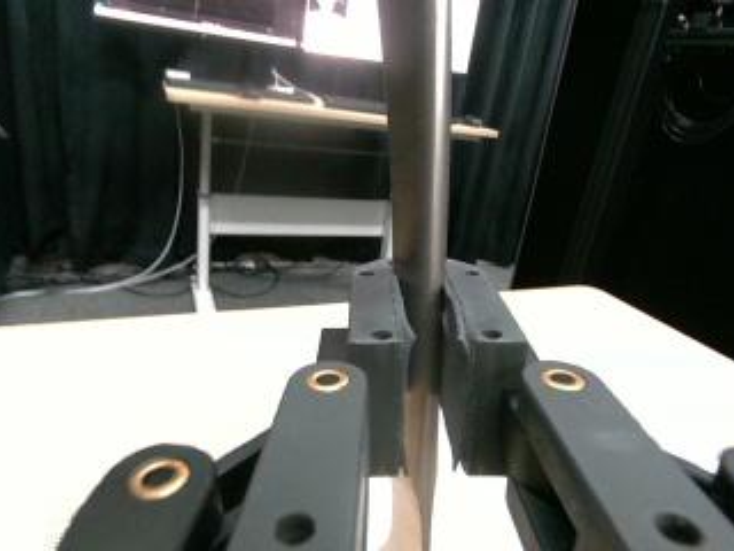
what is distance of pixel (246,258) to the camera Answer: About 2.12 meters.
How far from the camera would you say the spot at pixel (416,150) is? Answer: About 0.09 meters.
Estimate the true distance between pixel (505,143) and the spot at pixel (416,150). Answer: About 2.48 meters.
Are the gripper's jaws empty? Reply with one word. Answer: No
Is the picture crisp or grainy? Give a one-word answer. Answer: Grainy
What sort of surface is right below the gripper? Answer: A white tabletop
